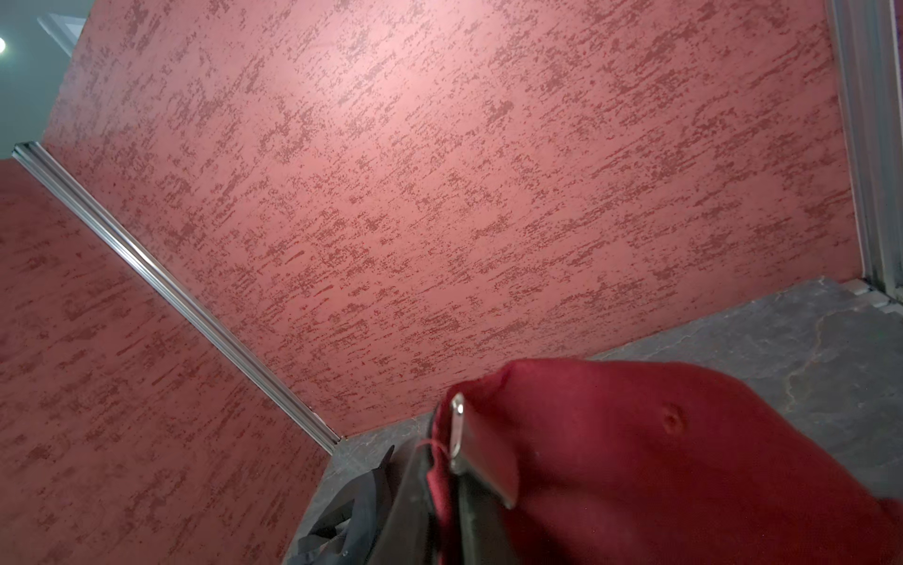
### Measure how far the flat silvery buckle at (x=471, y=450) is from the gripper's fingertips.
The gap is 2 centimeters.

